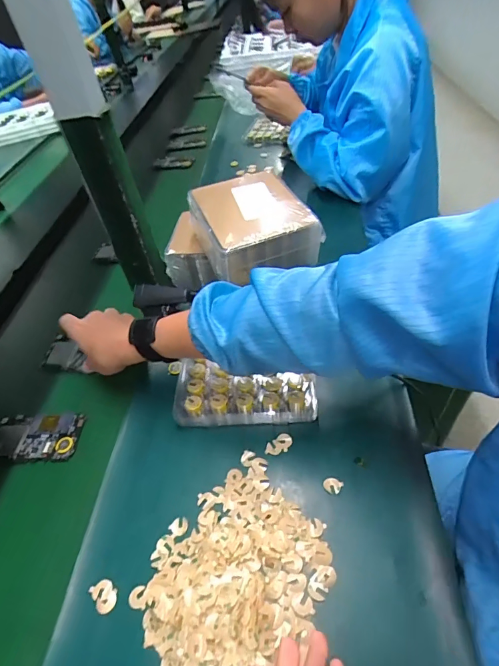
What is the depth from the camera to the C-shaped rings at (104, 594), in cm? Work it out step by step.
Edges: (98, 581), (111, 611)
True size across the view: about 3.1 cm
Size in the image = sqrt((111 - 98)^2 + (611 - 581)^2) = 33 px
Focal length: about 390 px
Depth = focal length * true size / size in the image = 390 * 3.1 / 33 = 36.6 cm
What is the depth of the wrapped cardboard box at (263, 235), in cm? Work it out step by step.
Edges: (202, 249), (317, 218)
True size across the view: about 17.3 cm
Size in the image = sqrt((317 - 202)^2 + (249 - 218)^2) = 119 px
Depth = focal length * true size / size in the image = 390 * 17.3 / 119 = 56.7 cm
